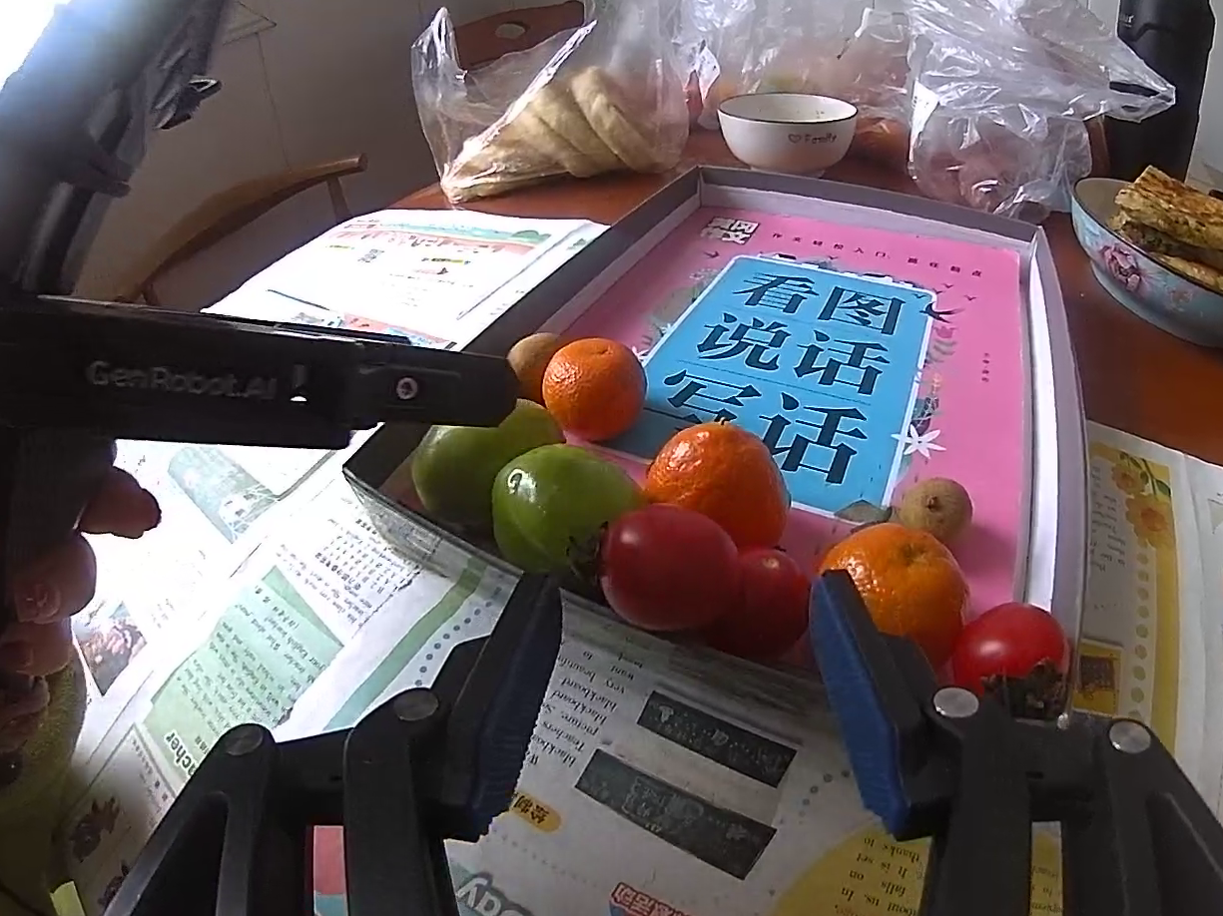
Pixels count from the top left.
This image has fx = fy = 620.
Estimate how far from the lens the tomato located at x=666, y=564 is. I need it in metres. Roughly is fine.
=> 0.13 m.
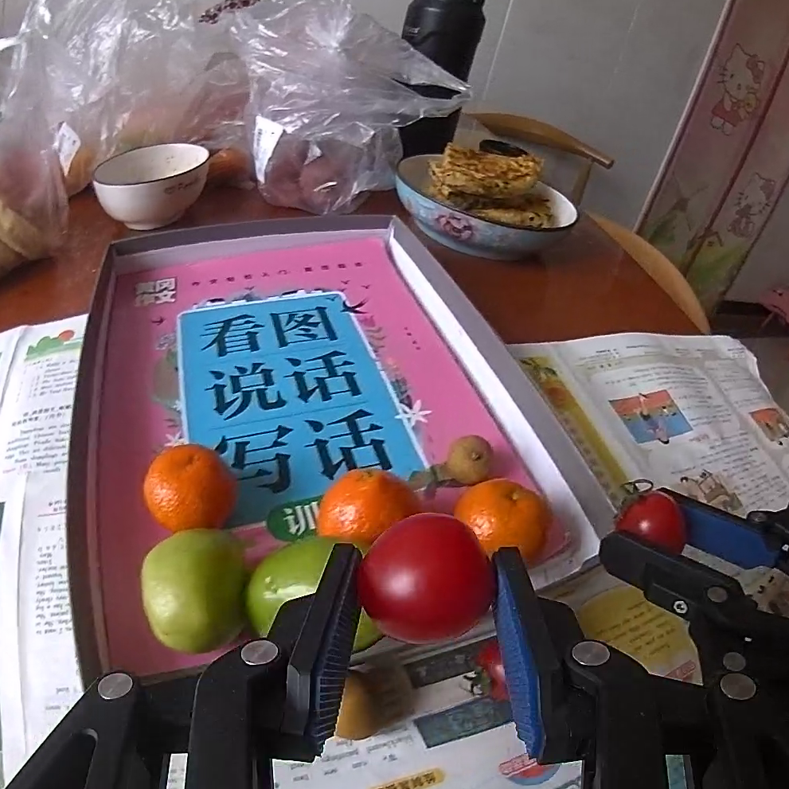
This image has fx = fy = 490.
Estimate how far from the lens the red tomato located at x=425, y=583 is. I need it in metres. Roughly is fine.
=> 0.10 m.
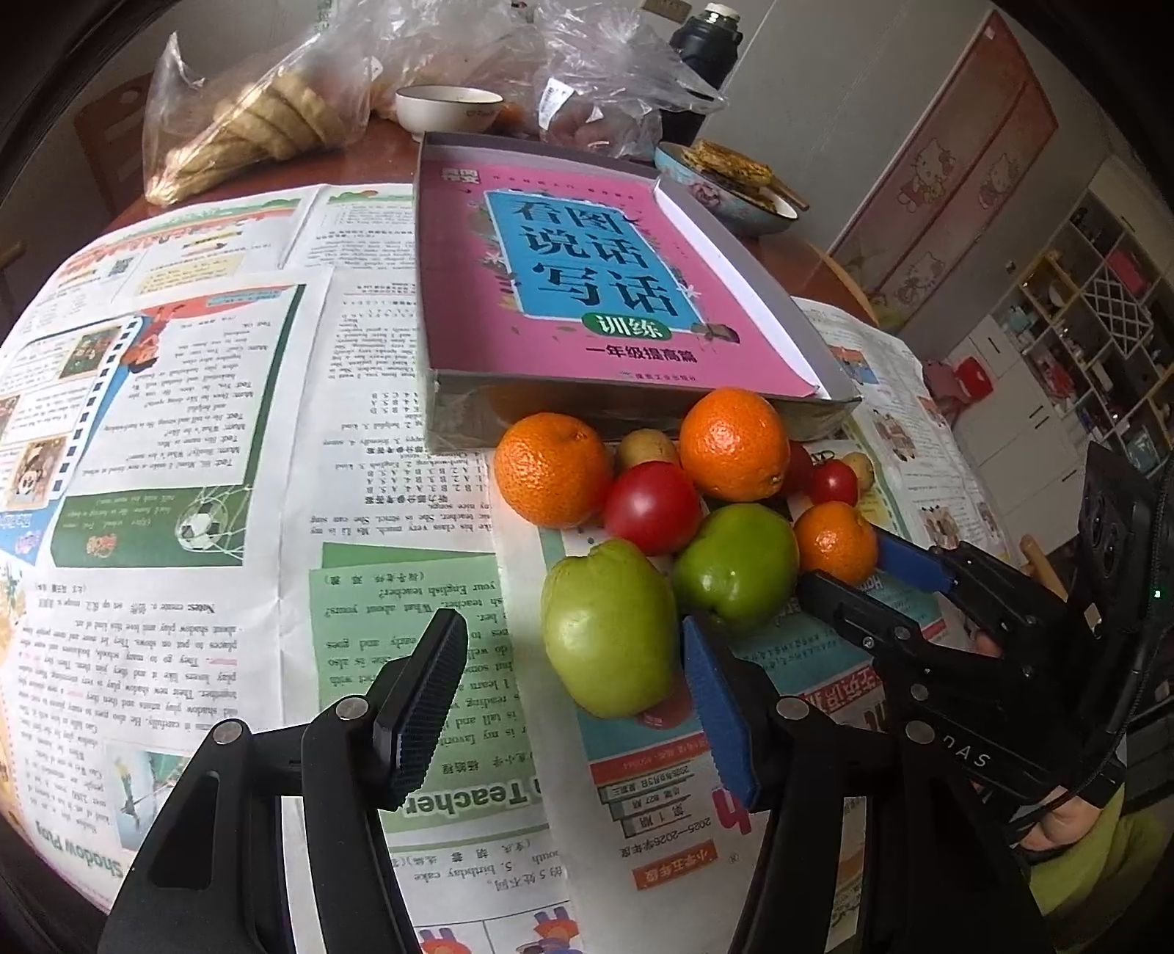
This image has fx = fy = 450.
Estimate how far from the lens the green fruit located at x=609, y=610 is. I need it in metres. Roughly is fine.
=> 0.11 m.
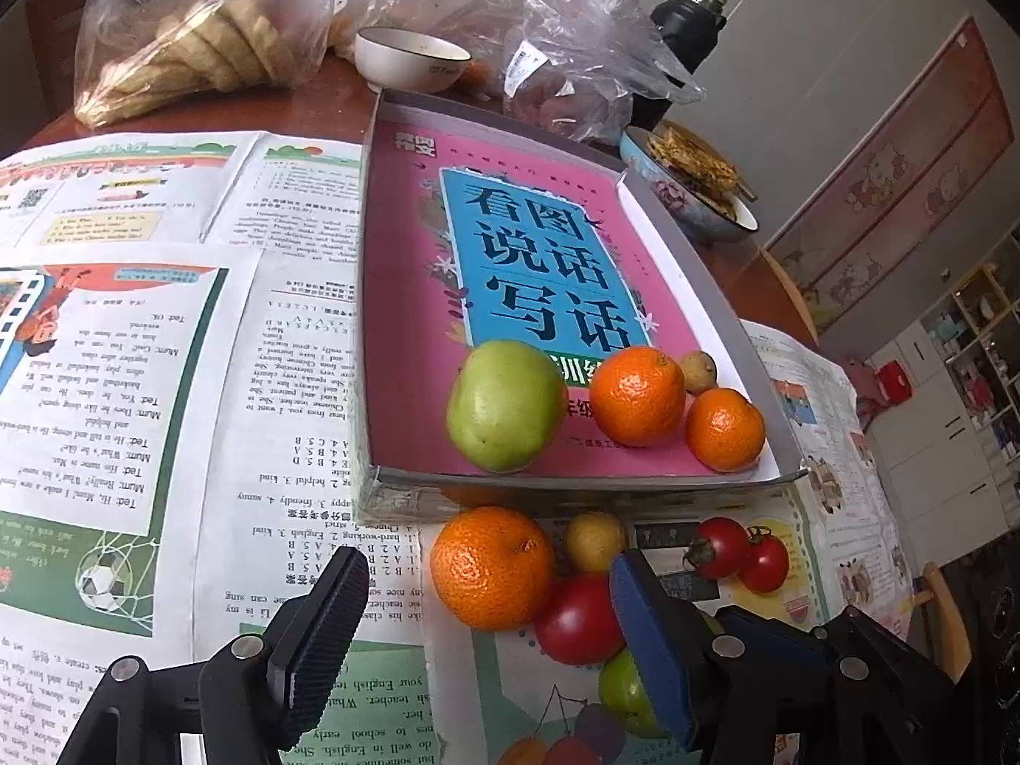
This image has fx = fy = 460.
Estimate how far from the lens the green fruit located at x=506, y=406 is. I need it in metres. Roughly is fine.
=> 0.13 m.
